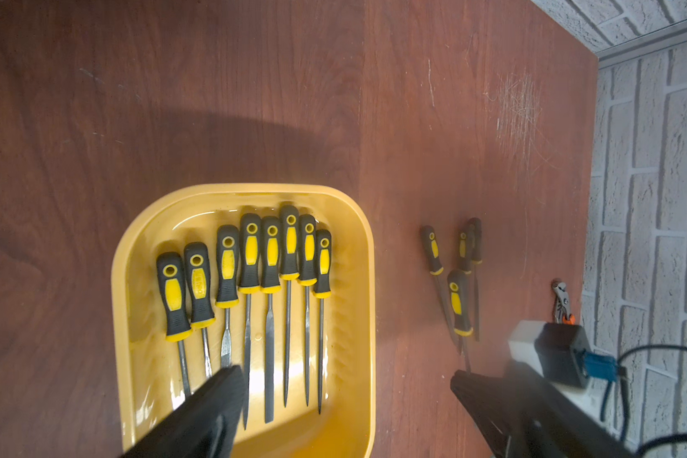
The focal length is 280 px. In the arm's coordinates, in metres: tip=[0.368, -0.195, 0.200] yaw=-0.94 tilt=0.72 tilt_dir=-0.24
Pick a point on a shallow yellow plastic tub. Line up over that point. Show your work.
Shallow yellow plastic tub: pixel (185, 217)
Going straight down, the gripper lands at: (263, 272)
Gap right in the picture ≈ -0.054 m
Gap up in the picture ≈ 0.046 m
Picture right, in the arm's axes = (cos(yaw), sin(yaw)) = (cos(-0.94), sin(-0.94)) = (0.590, -0.808)
Picture up, in the arm's axes = (-sin(yaw), cos(yaw)) = (0.808, 0.590)
Move = gap right × picture right + gap up × picture up = -0.054 × (0.590, -0.808) + 0.046 × (0.808, 0.590) = (0.005, 0.071) m
Target = tip + move = (0.368, -0.195) + (0.005, 0.071) = (0.373, -0.124) m
Length of the move = √(0.005² + 0.071²) = 0.071 m
Lined up already (within 0.02 m)? 0.071 ≥ 0.02, so no
